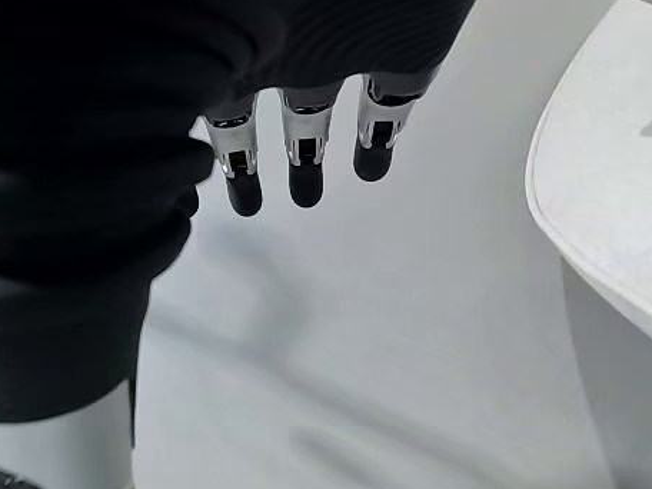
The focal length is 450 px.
Operator: please estimate depth for the surface at (x=188, y=195)
Roughly is fine.
Robot: Looks like 3 inches.
Operator: I need the depth offset of the surface at (x=212, y=483) relative to the surface at (x=524, y=279), please. Roughly is fine.
Robot: Just about 4 inches.
Operator: So how far away from us is the surface at (x=182, y=388) in this picture? Roughly is fine.
Robot: Maybe 24 inches.
